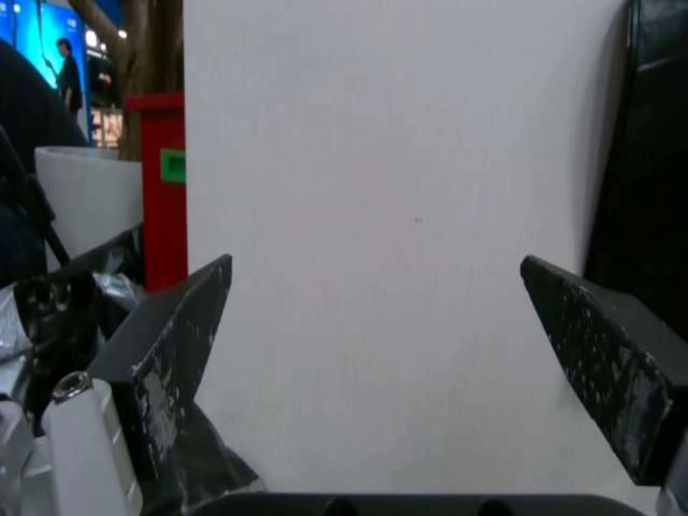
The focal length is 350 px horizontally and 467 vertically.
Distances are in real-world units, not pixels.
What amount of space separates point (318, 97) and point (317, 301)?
0.567 feet

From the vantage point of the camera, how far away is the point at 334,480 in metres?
0.45

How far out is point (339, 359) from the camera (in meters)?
0.42

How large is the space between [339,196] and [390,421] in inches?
8.45

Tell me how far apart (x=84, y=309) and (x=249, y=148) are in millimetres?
405

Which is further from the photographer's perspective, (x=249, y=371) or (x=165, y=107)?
(x=165, y=107)

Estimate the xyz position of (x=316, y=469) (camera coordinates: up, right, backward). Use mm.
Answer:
(-206, -39, -455)

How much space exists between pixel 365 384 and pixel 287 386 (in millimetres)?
99

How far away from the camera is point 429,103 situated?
1.197 feet

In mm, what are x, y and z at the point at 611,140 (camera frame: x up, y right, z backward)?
(84, 253, -333)

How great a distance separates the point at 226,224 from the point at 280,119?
4.50 inches

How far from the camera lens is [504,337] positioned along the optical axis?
393 mm

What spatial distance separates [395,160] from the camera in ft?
1.24

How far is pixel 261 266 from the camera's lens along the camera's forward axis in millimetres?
419

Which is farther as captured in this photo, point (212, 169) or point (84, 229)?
point (84, 229)

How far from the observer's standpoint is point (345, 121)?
1.245 feet

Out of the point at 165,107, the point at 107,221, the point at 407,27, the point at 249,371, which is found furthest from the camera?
the point at 107,221

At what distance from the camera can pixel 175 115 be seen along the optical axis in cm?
55.0

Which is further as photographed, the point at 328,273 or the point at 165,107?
the point at 165,107

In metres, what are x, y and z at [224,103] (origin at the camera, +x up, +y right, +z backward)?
(0.131, -0.138, -0.395)

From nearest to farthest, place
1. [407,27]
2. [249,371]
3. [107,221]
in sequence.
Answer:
[407,27] < [249,371] < [107,221]

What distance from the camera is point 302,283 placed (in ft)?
1.36

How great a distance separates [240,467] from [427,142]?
37.4 centimetres
